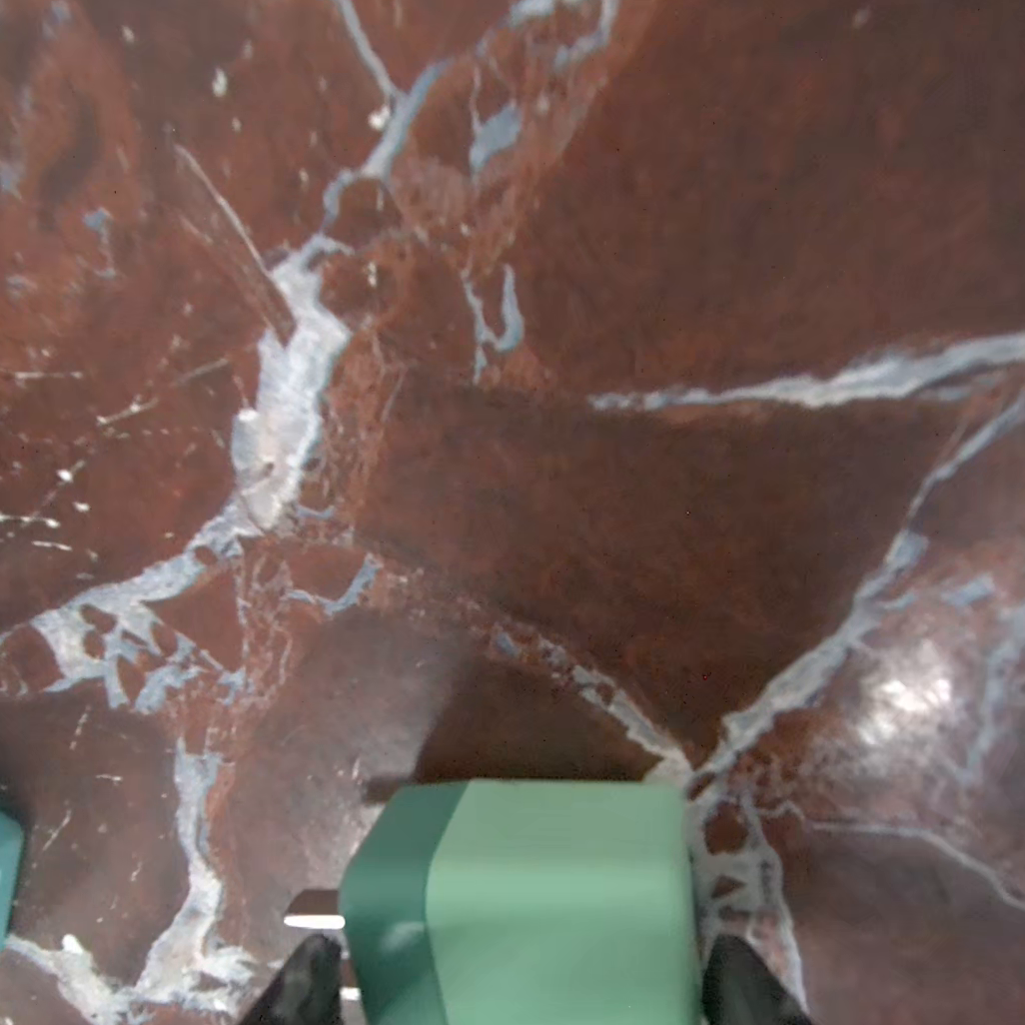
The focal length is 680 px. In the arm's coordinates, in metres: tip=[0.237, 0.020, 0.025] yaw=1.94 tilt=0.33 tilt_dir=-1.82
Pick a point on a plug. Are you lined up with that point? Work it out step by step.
Plug: at (555, 912)
Going straight down, the gripper lands at: (505, 967)
Error right in the image ≈ 0.008 m
Error up in the image ≈ 0.016 m
Image right, in the arm's axes = (cos(yaw), sin(yaw)) = (cos(1.94), sin(1.94)) = (-0.361, 0.933)
Image up, in the arm's axes = (-sin(yaw), cos(yaw)) = (-0.933, -0.361)
Move = error right · image right + error up · image up = 0.008 · (-0.361, 0.933) + 0.016 · (-0.933, -0.361) = (-0.018, 0.002) m
New position = tip + move = (0.237, 0.020) + (-0.018, 0.002) = (0.219, 0.022) m
Length of the move = √((-0.018)² + 0.002²) = 0.018 m
Lined up (within 0.02 m)? 0.018 < 0.02, so yes
